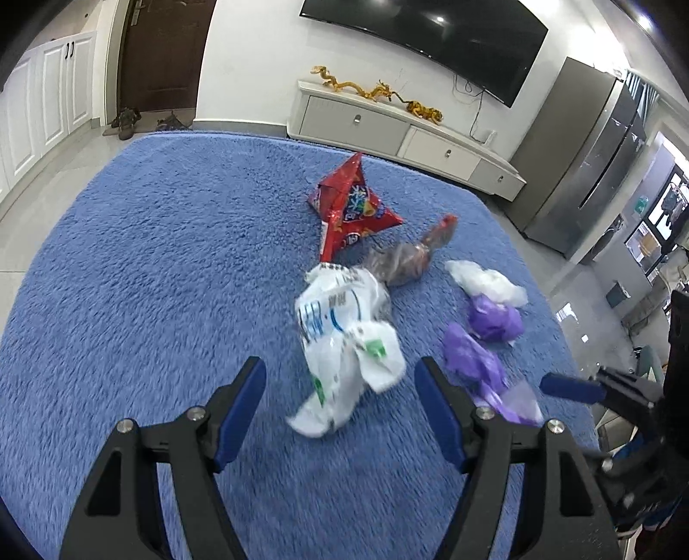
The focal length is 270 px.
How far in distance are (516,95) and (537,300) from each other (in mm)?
1974

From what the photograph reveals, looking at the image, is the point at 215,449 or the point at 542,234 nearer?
the point at 215,449

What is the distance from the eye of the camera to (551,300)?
132.3 centimetres

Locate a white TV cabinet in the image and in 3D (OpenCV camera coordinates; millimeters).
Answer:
(387, 125), at (251, -910, 1241)

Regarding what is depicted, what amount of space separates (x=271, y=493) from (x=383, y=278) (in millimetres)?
165

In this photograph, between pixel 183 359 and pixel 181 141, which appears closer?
pixel 183 359

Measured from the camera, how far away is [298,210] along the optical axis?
25.5 centimetres

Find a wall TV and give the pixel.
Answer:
(430, 34)

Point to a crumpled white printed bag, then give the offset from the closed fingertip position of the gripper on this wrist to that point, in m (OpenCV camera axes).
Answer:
(344, 344), offset (0.002, -0.006, 0.007)

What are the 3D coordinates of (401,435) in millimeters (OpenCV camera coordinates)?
(39, 94, 151)

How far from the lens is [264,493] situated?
107 mm

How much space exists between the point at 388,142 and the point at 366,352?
1.507 m

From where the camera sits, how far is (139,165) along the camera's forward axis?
0.228 meters

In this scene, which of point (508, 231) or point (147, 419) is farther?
point (508, 231)

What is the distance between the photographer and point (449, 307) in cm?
23.7

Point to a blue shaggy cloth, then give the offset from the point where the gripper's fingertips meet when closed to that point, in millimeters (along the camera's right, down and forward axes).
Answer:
(150, 267), offset (-146, -52, 33)

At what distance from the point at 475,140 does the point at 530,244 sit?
0.947 m

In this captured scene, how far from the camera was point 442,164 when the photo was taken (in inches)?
58.69

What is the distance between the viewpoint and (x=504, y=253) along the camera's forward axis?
358 mm

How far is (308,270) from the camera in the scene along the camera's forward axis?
211 mm

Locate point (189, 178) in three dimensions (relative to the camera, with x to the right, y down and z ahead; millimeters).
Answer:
(-169, -124, 238)
